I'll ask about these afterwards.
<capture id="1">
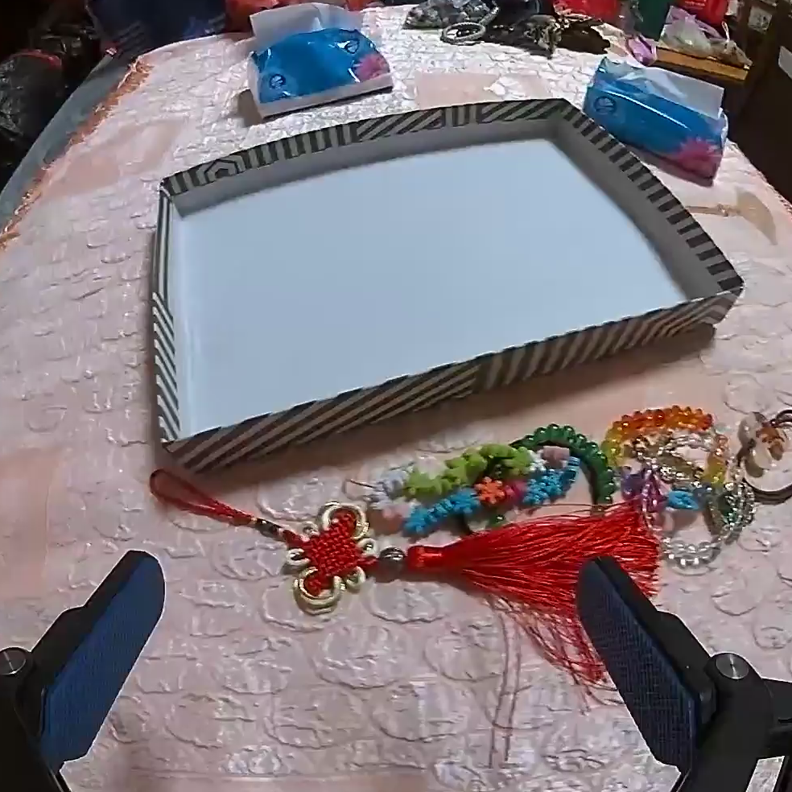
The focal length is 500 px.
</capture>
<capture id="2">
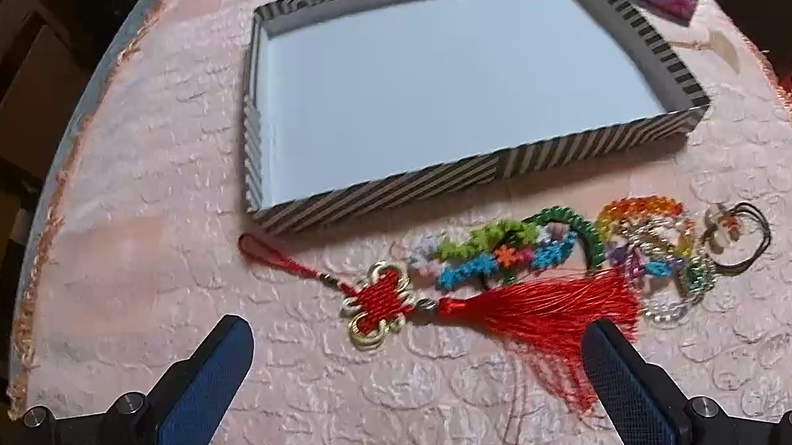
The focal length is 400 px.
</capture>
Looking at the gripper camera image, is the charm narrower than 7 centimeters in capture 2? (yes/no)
Yes.

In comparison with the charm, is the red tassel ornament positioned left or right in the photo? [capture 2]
Right.

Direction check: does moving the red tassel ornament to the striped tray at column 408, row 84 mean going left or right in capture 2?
Left.

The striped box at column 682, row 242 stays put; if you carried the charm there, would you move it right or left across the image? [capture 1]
Right.

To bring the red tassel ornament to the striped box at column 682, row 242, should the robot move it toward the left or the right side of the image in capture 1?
Right.

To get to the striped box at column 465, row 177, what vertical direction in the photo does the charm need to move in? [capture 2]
Up.

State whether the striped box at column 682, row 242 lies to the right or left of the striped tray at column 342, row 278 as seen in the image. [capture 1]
Right.

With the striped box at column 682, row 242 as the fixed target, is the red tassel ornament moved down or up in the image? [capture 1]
Up.

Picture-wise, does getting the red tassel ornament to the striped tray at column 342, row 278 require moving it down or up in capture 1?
Up.

